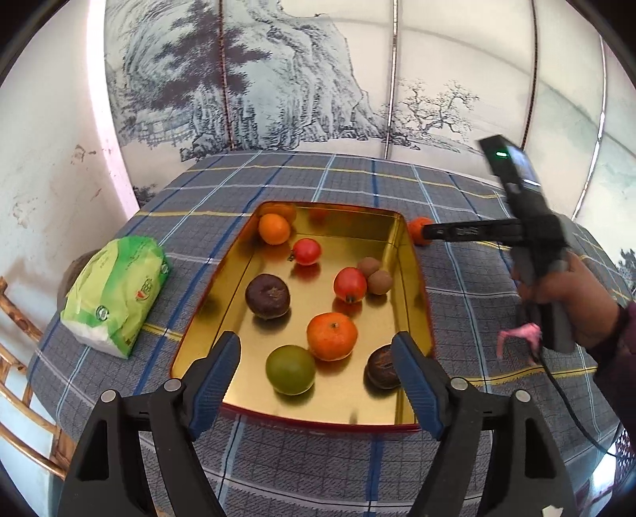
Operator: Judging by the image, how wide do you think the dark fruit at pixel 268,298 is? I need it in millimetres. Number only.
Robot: 42
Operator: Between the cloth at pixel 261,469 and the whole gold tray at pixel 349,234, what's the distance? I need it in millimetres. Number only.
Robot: 273
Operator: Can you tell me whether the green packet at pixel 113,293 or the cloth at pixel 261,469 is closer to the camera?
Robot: cloth
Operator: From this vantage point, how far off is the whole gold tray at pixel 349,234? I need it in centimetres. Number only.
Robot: 31.0
